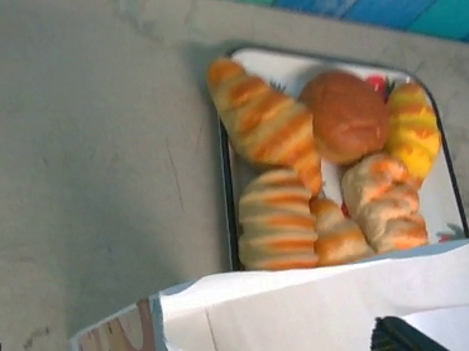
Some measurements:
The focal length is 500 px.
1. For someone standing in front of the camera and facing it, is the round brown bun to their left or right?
left
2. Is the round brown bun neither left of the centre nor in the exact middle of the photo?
yes
